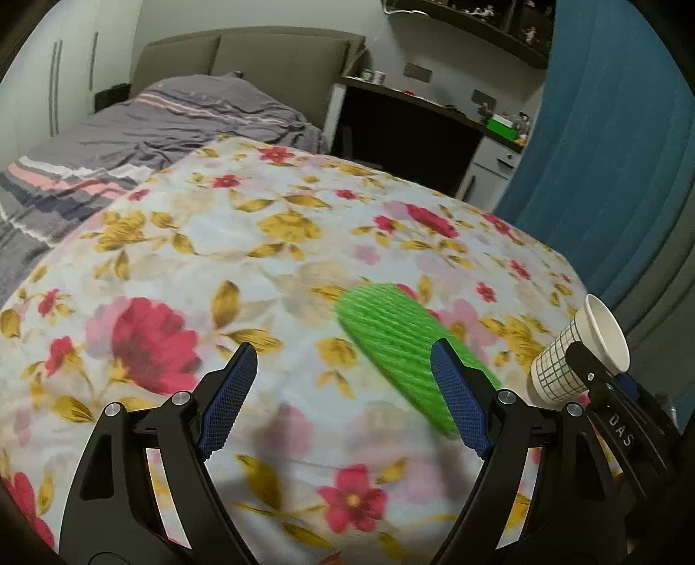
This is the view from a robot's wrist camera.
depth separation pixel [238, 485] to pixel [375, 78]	93 centimetres.
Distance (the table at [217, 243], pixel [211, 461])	18 centimetres.
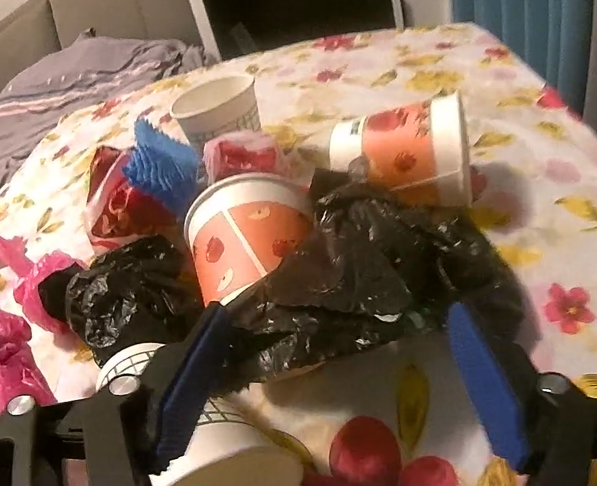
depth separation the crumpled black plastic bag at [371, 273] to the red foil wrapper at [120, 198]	9 centimetres.
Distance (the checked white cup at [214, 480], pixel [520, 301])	15 centimetres.
